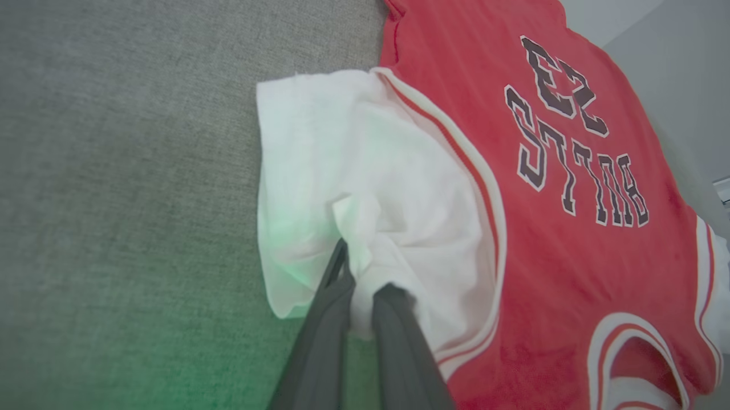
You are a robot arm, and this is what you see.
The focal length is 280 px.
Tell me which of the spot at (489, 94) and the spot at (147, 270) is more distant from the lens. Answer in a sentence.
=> The spot at (489, 94) sits farther back.
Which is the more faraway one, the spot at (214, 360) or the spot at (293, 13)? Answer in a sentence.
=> The spot at (293, 13) is further.
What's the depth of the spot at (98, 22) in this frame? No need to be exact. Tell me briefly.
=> Maybe 10 centimeters.
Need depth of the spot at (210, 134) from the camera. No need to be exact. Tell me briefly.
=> About 10 centimeters.
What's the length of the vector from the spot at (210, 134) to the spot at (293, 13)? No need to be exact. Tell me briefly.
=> ~7 centimeters
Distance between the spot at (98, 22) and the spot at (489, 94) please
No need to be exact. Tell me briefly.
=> Around 19 centimeters, point to point.
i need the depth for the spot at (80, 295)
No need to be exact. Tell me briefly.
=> Depth: 7 centimeters.
